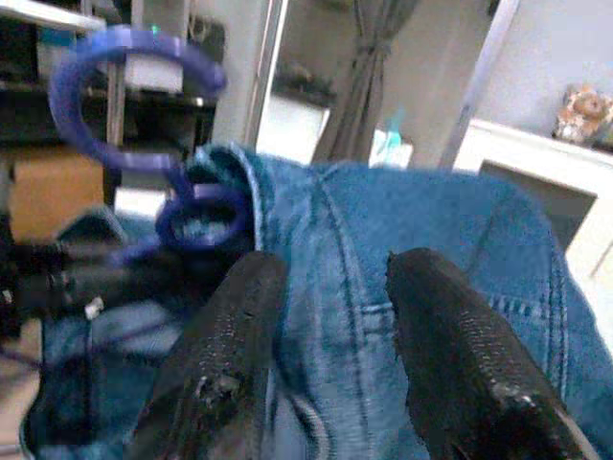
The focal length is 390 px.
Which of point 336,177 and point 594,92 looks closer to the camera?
point 336,177

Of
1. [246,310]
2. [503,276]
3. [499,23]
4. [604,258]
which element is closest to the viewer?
[246,310]

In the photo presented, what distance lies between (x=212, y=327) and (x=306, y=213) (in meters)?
0.101

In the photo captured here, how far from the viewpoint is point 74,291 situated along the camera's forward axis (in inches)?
7.45

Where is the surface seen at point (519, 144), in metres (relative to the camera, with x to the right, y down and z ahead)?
(0.487, -0.187, 0.878)

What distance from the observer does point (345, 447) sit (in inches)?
5.49

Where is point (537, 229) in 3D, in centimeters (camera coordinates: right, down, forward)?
(13.3, 0.2, 22.1)

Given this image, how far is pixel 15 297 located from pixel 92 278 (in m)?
0.033

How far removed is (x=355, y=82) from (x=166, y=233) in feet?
4.087

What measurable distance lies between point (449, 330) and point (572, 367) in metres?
0.172

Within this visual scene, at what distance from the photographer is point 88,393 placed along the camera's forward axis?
210mm

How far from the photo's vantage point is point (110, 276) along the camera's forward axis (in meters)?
0.194

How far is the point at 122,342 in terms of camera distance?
0.211 metres

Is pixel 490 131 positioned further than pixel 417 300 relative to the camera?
Yes

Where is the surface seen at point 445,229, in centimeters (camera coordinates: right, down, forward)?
(7.3, 0.2, 20.3)

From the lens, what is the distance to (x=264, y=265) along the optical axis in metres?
0.091

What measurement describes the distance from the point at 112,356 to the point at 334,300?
5.49 inches

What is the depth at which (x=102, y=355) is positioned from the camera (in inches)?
8.30

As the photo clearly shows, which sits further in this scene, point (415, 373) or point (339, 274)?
point (339, 274)

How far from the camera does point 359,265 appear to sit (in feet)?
0.526

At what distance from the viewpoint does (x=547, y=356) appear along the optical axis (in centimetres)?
19.1

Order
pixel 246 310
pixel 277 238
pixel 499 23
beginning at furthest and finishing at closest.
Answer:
pixel 499 23 → pixel 277 238 → pixel 246 310
